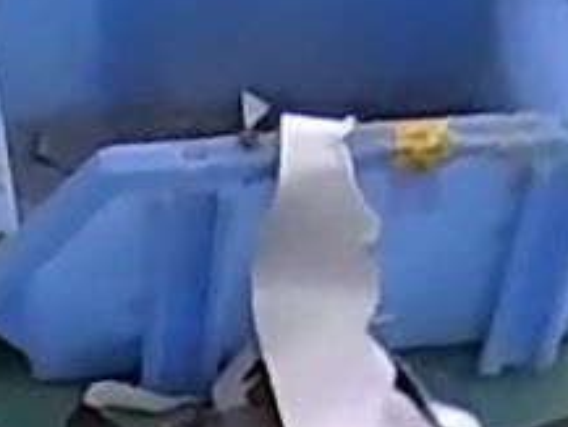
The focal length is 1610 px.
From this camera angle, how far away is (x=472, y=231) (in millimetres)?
394

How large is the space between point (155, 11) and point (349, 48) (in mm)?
59

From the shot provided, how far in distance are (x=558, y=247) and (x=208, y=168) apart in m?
0.093

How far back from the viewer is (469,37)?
481 millimetres

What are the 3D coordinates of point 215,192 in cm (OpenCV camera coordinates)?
(-1.5, -0.5, 35.4)

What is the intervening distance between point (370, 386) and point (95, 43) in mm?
140

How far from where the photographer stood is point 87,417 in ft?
1.251

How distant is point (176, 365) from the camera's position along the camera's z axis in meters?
0.402

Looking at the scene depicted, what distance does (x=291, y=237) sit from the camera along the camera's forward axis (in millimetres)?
371

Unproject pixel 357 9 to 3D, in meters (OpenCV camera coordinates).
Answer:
(0.021, -0.059, 0.476)

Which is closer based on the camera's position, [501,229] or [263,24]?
[501,229]

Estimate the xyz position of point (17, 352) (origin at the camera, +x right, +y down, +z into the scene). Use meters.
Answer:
(-0.066, 0.034, 0.395)

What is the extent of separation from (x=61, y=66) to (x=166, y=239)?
0.116m

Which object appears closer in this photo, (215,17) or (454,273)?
(454,273)

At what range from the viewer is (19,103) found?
47.0 cm

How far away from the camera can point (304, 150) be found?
14.17 inches

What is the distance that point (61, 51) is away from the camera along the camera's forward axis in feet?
1.519

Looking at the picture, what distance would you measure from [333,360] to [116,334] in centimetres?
5.3

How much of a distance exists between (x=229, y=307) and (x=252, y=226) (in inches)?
1.10

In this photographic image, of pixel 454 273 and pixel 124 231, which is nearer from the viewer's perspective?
pixel 124 231

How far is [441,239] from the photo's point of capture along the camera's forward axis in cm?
39.5

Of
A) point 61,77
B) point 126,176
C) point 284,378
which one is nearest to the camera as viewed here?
point 126,176

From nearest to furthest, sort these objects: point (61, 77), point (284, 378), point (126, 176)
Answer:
1. point (126, 176)
2. point (284, 378)
3. point (61, 77)
